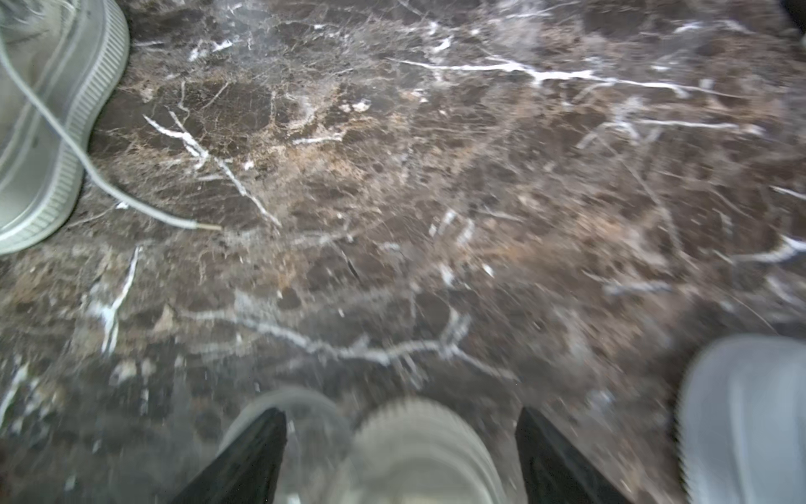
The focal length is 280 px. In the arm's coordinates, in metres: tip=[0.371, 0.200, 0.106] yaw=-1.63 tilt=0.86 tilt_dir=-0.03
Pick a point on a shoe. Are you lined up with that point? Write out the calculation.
Shoe: at (726, 473)
Spot straight below the gripper: (404, 403)
Error right in the picture ≈ 0.169 m
Error up in the picture ≈ -0.029 m
Picture right, in the arm's axes = (cos(yaw), sin(yaw)) = (cos(-1.63), sin(-1.63)) = (-0.059, -0.998)
Picture up, in the arm's axes = (-sin(yaw), cos(yaw)) = (0.998, -0.059)
Move = error right * picture right + error up * picture up = 0.169 * (-0.059, -0.998) + (-0.029) * (0.998, -0.059) = (-0.039, -0.167) m
New position = tip + move = (0.371, 0.200) + (-0.039, -0.167) = (0.332, 0.033) m
Distance to move = sqrt((-0.039)^2 + (-0.167)^2) = 0.171 m
Lined up (within 0.02 m)? 0.171 >= 0.02, so no
